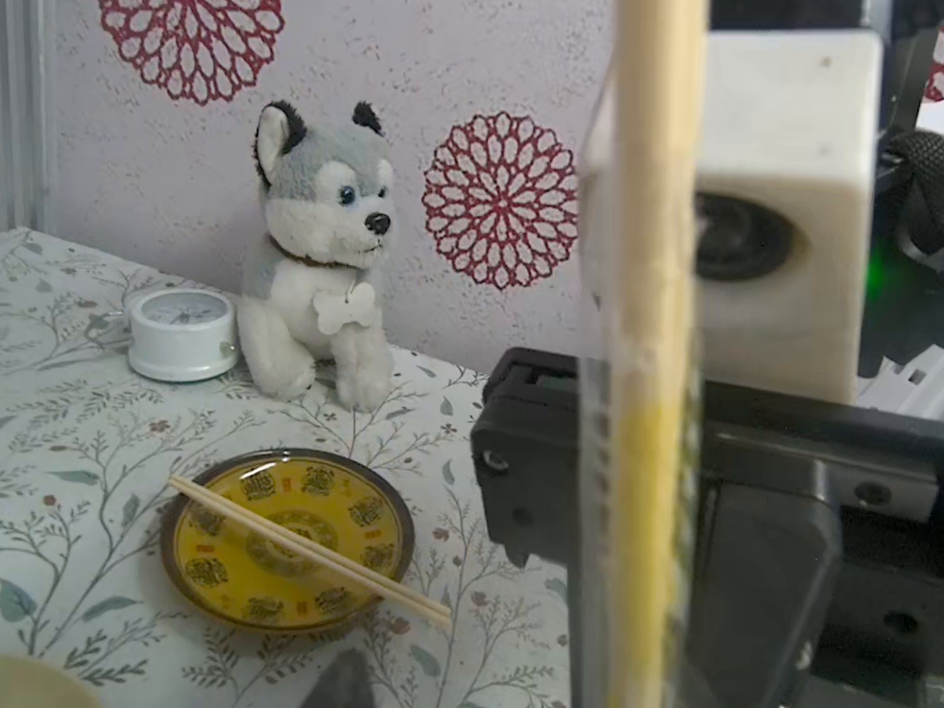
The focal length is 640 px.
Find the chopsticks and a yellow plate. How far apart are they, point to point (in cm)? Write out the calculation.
Chopsticks: at (307, 550), depth ≈ 39.7 cm
Yellow plate: at (203, 543), depth ≈ 40.6 cm
Gap in the image plane ≈ 6.8 cm
Depth gap = 40.6 - 39.7 = 0.9 cm
Total distance = sqrt(gap in the image plane^2 + depth gap^2) = sqrt(6.8^2 + 0.9^2) = 6.9 cm
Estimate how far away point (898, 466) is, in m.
0.117
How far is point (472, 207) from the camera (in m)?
0.686
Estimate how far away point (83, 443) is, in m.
0.455
